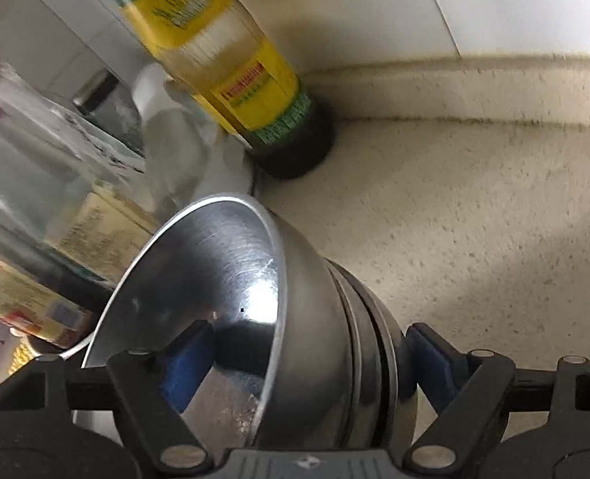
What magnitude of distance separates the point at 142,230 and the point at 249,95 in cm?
11.5

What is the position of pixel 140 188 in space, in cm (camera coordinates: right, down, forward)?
(-12.4, -4.1, 32.5)

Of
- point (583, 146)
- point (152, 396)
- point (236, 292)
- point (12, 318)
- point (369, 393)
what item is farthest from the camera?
point (12, 318)

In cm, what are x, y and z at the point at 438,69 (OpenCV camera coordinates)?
(9.2, -11.0, 25.0)

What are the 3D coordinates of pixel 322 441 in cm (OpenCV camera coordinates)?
(0.6, 4.5, 8.8)

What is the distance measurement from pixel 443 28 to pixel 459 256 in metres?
0.141

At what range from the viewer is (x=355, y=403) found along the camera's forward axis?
96 millimetres

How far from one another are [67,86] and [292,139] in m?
0.365

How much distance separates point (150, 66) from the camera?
40.7cm

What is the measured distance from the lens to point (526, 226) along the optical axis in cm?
20.7

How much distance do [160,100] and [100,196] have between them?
16.1 centimetres

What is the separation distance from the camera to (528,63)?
0.209 m

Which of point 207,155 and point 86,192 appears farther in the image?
point 207,155

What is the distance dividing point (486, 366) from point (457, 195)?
0.178m

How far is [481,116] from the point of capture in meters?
0.260

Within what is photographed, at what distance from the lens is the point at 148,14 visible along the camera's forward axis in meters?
0.225

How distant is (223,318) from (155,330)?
3.3cm

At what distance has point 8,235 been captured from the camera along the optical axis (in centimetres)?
26.3

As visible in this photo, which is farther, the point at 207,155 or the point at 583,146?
the point at 207,155

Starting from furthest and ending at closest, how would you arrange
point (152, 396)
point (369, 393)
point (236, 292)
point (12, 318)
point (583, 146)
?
point (12, 318) → point (583, 146) → point (236, 292) → point (369, 393) → point (152, 396)

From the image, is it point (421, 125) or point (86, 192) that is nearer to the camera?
point (86, 192)

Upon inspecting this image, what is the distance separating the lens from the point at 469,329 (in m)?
0.197

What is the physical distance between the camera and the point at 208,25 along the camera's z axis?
0.777 feet
